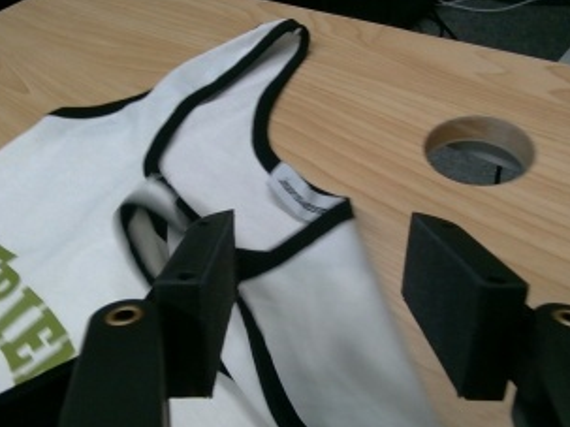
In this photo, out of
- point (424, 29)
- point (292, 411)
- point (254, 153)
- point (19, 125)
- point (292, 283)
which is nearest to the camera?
point (292, 411)

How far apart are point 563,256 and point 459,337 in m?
0.107

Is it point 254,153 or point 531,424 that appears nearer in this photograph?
point 531,424

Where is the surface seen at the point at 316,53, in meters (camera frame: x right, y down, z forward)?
(0.022, -0.111, 0.283)

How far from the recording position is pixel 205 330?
0.073m

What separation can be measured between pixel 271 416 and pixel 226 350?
0.030 m

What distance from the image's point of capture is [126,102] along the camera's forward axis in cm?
28.0

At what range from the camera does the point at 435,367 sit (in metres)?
0.138

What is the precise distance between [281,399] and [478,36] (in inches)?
67.14

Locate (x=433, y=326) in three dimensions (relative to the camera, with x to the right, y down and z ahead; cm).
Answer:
(3.2, 2.5, 8.9)

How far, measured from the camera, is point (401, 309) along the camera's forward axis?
0.154 m

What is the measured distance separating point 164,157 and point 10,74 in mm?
230

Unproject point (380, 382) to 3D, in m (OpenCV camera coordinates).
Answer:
(0.032, 0.057, 0.138)

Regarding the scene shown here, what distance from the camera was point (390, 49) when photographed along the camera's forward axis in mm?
269

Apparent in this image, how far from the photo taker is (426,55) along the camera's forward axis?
25.7cm

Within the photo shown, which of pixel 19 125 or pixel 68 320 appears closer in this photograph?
pixel 68 320

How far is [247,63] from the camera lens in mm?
274

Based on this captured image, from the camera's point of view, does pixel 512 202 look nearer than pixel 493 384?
No

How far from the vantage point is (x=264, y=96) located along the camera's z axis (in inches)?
9.97

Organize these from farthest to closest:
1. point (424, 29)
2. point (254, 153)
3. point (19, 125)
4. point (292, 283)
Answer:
point (424, 29) → point (19, 125) → point (254, 153) → point (292, 283)

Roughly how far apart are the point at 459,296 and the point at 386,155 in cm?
13.9

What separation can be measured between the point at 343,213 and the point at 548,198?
8.7cm

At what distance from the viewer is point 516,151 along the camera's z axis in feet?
0.654
